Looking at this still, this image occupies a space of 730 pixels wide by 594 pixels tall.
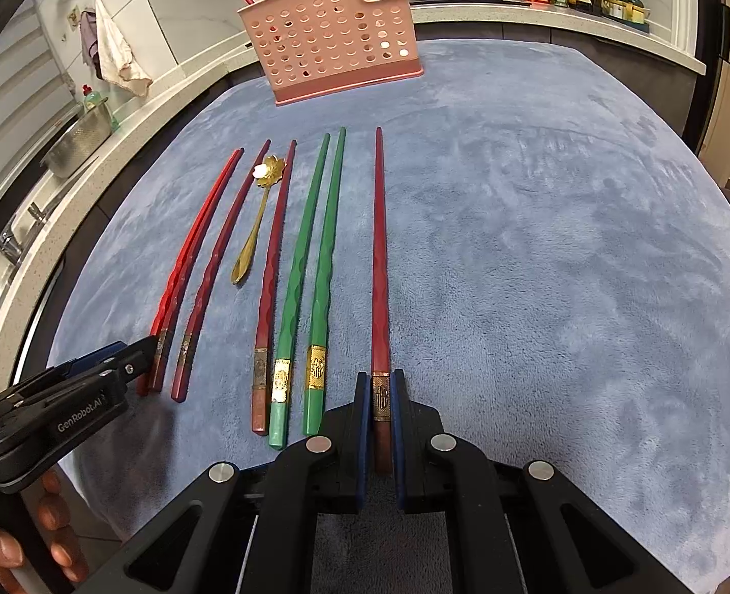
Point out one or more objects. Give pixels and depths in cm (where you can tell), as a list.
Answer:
- gold spoon (257,217): 20.6 cm
- pink holder (329,33)
- blue cloth (533,217): 15.0 cm

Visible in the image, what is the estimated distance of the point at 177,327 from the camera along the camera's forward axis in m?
0.173

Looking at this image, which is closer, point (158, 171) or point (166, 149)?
point (158, 171)

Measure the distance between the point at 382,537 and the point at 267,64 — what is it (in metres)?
0.429

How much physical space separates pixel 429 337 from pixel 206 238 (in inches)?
7.00

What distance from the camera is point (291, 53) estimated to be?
0.270 m

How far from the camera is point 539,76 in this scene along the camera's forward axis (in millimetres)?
254

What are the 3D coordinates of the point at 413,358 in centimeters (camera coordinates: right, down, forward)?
(2.0, 2.5, 12.7)

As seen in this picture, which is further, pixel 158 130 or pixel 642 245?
pixel 158 130

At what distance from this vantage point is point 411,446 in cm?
7.3

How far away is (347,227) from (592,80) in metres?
0.373

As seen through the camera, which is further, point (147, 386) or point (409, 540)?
point (147, 386)

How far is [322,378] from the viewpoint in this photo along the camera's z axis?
0.427ft

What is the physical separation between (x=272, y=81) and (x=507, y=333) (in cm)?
37.6

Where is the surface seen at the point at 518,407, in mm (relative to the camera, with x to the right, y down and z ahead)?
(58, 42, 104)

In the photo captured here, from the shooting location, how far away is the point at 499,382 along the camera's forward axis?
0.367 ft

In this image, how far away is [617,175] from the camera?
152 millimetres

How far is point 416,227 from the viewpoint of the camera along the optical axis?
0.166 metres
